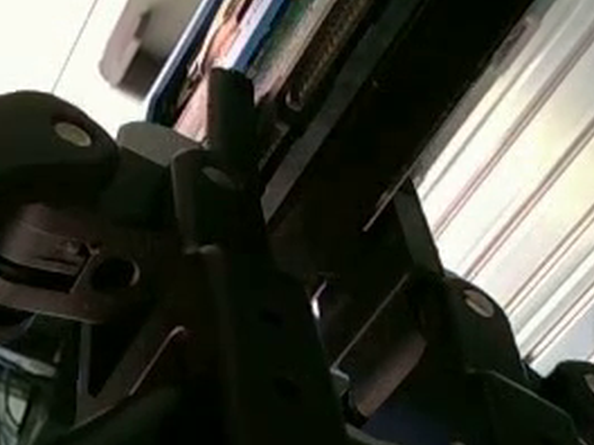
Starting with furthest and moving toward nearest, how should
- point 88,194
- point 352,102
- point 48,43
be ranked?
point 48,43
point 352,102
point 88,194

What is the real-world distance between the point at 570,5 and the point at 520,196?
124 millimetres

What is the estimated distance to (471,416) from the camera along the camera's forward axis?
4.08 inches

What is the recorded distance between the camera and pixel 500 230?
0.592m

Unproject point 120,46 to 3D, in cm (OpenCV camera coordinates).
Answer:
(-10.2, -10.2, 50.9)

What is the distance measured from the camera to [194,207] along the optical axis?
110 millimetres

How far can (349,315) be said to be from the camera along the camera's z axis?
0.140 m

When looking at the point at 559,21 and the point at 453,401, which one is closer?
the point at 453,401

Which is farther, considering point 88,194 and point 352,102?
point 352,102

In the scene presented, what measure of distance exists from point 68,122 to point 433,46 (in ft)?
0.182

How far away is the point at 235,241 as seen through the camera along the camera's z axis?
4.26 inches

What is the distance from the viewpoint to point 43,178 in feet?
0.331

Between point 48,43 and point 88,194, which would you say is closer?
point 88,194

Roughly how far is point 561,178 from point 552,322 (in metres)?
0.114

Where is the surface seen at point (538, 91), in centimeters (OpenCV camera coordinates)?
(14.3, -7.8, 54.3)

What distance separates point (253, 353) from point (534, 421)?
35 mm

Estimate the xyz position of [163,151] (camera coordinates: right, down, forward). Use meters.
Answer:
(-0.020, -0.010, 0.129)

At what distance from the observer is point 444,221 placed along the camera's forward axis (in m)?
0.587

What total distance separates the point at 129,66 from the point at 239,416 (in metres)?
0.449

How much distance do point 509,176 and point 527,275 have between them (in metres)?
0.079

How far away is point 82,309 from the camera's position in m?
0.110

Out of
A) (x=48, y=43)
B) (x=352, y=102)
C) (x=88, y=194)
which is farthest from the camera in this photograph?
(x=48, y=43)

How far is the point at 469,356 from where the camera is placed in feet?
0.376
